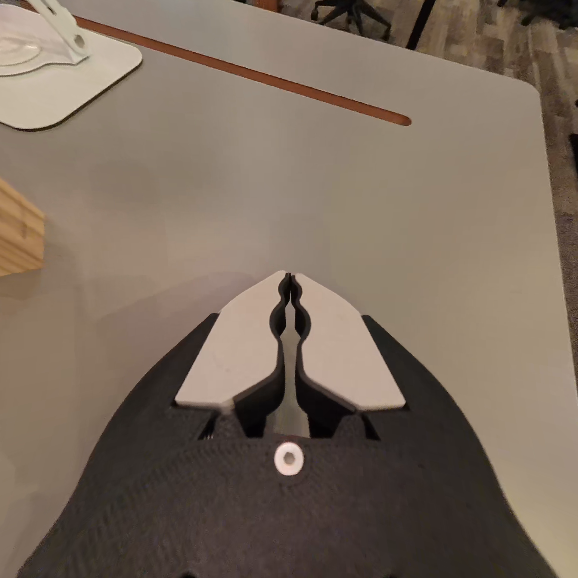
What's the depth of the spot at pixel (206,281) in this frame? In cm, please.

17.9 centimeters.

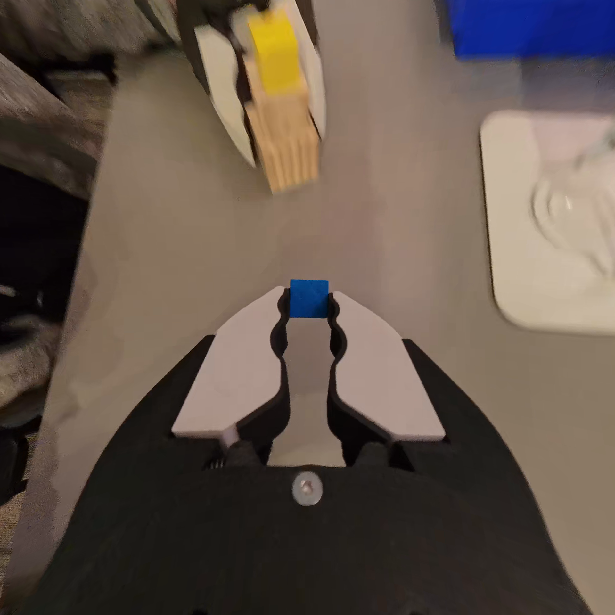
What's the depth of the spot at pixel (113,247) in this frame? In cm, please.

25.7 centimeters.

